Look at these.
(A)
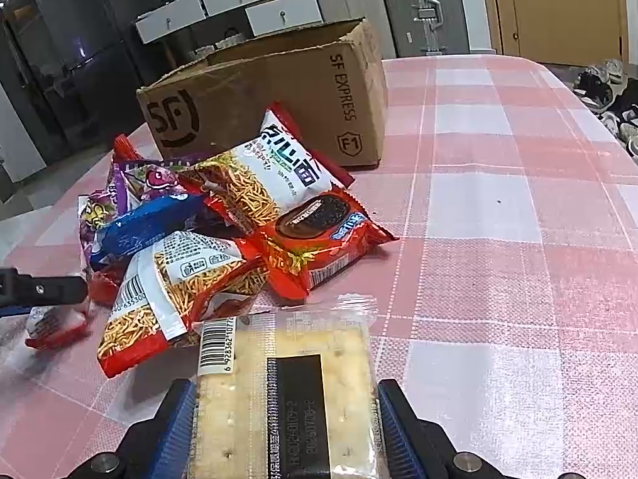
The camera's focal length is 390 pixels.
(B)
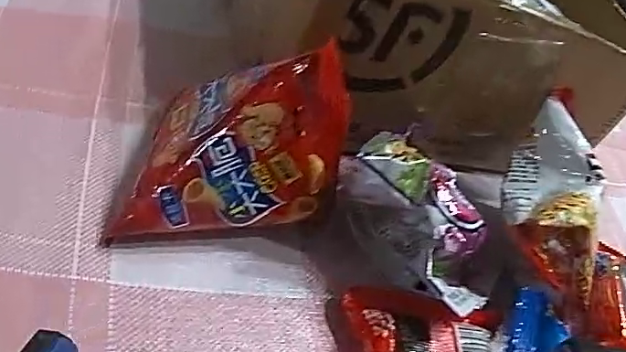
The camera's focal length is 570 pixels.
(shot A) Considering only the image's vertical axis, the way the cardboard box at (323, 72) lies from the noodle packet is up.
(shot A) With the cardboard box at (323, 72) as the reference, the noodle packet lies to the left in the picture.
